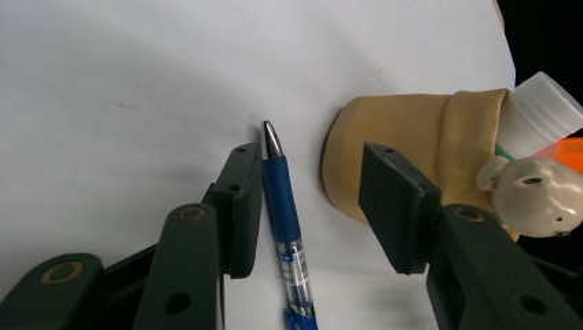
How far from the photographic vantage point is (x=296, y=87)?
148 millimetres

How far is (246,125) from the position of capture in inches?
5.03

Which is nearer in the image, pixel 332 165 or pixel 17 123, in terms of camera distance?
pixel 17 123

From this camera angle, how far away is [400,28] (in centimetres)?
22.0

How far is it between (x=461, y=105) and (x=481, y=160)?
0.026 metres

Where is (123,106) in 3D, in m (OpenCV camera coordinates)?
(-0.054, -0.019, 0.095)

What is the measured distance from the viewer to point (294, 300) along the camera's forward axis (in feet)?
0.459

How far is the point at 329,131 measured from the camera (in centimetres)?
16.5

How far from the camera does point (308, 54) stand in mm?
153

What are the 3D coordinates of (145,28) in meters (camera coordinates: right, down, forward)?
(-0.049, -0.046, 0.099)

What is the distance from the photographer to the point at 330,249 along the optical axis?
0.167 metres

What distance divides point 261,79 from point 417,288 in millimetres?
214

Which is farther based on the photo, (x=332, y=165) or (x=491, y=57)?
(x=491, y=57)

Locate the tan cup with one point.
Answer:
(404, 150)

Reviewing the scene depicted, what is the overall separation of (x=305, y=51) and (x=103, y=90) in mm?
95

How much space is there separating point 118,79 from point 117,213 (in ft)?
0.140

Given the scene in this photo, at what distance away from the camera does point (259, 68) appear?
132mm
